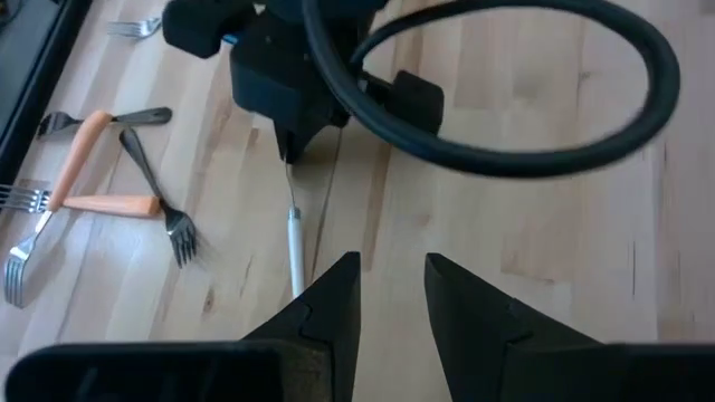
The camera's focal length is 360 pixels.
**Question:** Which one's further back, point x=37, y=37 or point x=412, y=209?
**Answer:** Point x=37, y=37

**Question:** How far from the camera would you say point x=168, y=202 is? (Unit: cm)
**Answer:** Around 32.6 cm

**Question:** Which is further off, point x=143, y=331 or point x=276, y=334?
**Answer:** Point x=143, y=331

**Question:** Point x=179, y=213 is how far from the camera? (Unit: cm)
**Answer:** Around 31.6 cm

**Question:** Quick sanity check: point x=129, y=104 more than 70 cm out from the camera? Yes or no?
**Answer:** No

**Question:** Point x=143, y=331 to point x=179, y=213, how far? (Unit: cm)
**Answer:** Around 10.0 cm

